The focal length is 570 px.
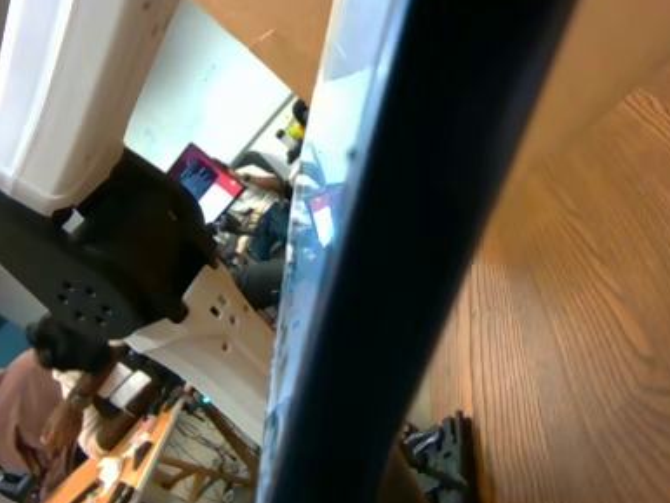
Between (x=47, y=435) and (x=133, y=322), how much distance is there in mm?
2069

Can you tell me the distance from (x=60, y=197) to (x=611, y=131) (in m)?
0.736

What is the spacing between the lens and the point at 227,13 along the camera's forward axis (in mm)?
880

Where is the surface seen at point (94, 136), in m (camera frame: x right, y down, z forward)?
(-0.117, -0.056, 0.278)

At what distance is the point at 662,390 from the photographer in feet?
1.481

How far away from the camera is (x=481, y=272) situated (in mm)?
810

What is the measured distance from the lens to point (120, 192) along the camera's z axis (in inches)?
13.52

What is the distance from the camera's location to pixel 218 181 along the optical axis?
3337 mm

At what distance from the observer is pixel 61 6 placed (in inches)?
9.03

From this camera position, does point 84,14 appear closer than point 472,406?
Yes

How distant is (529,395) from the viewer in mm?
571

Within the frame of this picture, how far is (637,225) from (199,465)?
2.825m

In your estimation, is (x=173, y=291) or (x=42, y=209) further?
(x=173, y=291)

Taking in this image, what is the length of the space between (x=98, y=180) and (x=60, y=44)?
0.090 m

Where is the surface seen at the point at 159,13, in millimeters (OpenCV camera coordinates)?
(-74, -101, 238)

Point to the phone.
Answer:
(448, 157)

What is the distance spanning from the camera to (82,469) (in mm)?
2119

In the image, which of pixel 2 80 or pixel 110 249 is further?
pixel 110 249
